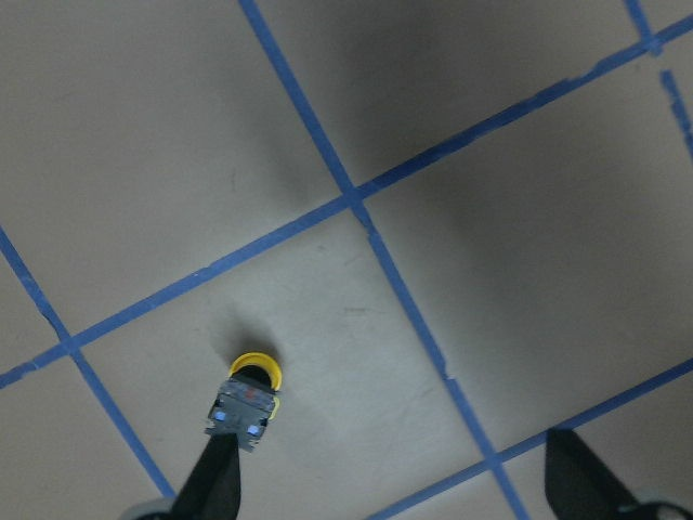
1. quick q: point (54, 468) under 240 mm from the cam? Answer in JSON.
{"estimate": false}
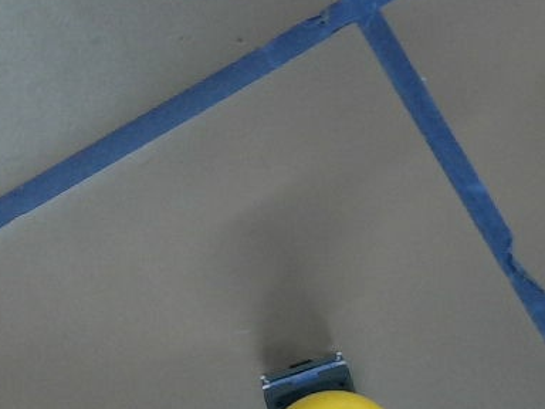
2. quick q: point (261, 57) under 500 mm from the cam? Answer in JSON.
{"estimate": true}
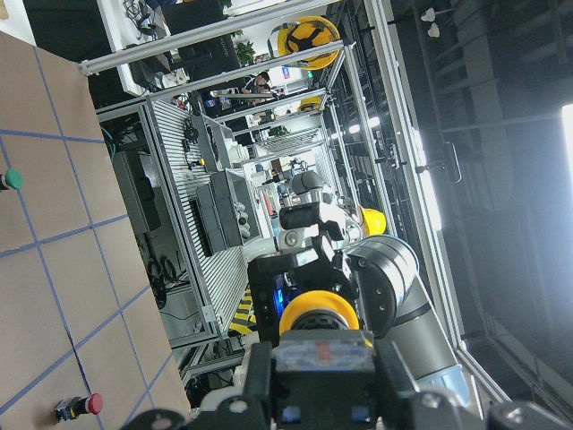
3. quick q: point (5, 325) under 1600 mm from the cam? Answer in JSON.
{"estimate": true}
